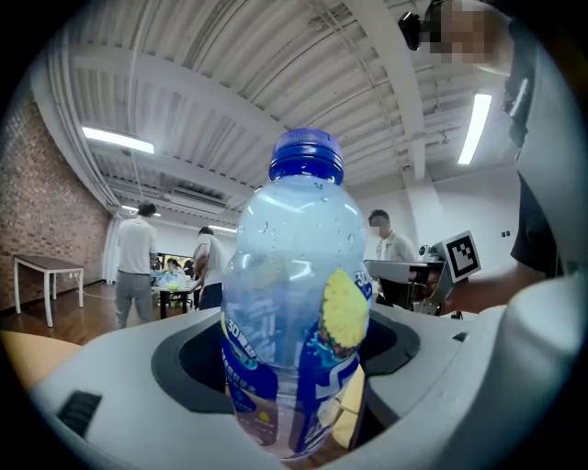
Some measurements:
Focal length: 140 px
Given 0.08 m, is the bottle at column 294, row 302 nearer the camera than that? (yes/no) yes
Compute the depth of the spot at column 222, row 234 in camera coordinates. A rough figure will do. Looks like 4.9 m.
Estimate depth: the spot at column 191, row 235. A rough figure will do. It's roughly 4.2 m from the lens.
